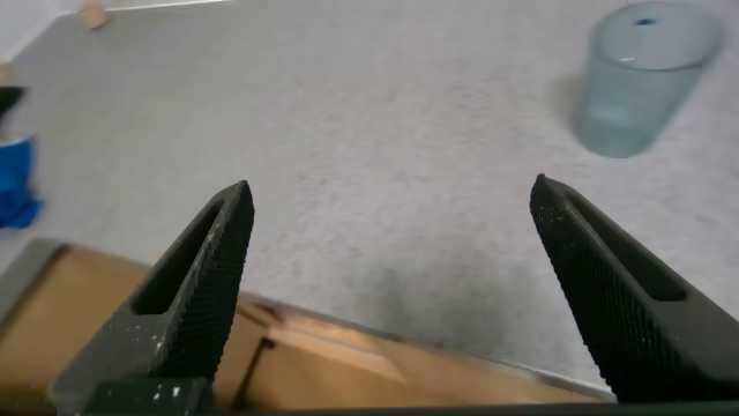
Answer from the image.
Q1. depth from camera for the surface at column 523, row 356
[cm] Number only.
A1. 28.5

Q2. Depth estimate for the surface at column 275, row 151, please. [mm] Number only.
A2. 483

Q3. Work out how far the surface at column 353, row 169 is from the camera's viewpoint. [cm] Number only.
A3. 43.3

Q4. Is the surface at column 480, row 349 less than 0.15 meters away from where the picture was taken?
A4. Nope

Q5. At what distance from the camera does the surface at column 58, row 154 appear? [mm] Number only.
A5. 618

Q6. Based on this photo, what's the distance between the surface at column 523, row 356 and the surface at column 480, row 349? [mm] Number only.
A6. 31

